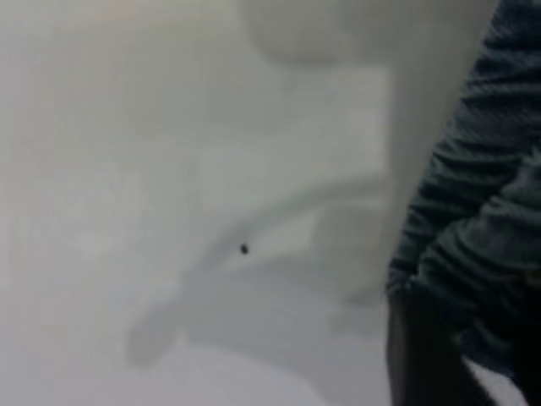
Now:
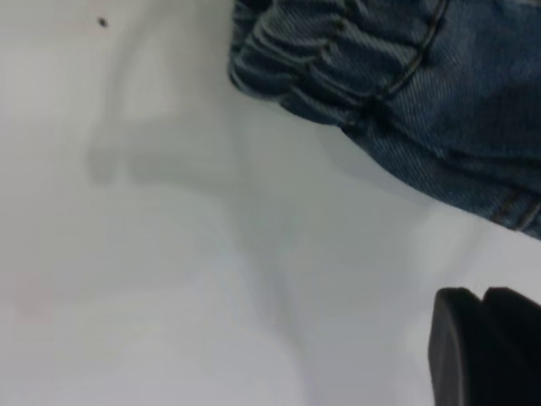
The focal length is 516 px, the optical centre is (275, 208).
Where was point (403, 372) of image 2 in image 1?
out of view
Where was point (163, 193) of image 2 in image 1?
[254, 378]
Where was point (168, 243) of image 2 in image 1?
out of view
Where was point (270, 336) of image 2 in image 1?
out of view
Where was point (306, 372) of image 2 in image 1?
out of view
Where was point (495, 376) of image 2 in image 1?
on the gripper
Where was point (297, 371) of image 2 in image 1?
out of view
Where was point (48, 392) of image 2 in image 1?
out of view
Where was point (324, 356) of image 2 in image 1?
out of view
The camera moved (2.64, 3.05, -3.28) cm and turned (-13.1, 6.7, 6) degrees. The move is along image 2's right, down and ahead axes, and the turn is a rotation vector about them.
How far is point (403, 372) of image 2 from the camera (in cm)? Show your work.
Same point in image 1: out of view, so can't triangulate
Depth by eye ≈ 31.3 cm
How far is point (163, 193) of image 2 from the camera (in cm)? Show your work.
Same point in image 1: (254, 378)
Lens distortion: small
Corrected for the turn = (254, 378) rotated by (13.1, -6.7, -6) degrees = (207, 260)
Disparity in y = 260 - 193 = 67 px
Pixels from centre = 260 - 208 = 52 px
Depth = (focal length * move down - pixels from centre * move ahead) / disparity = (516 * 3.05 - 52 * (-3.28)) / 67 = (1573.8 - (-170.56)) / 67 = 1744.36 / 67 = 26.0 cm
